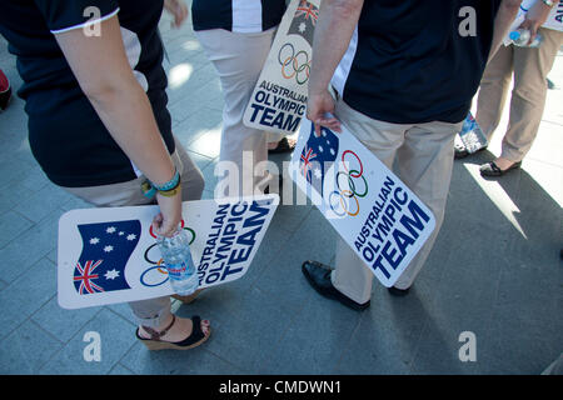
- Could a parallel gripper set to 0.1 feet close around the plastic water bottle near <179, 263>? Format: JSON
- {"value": false}
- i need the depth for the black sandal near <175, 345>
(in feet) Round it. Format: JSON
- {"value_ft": 5}
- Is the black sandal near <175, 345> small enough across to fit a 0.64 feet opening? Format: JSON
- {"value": true}
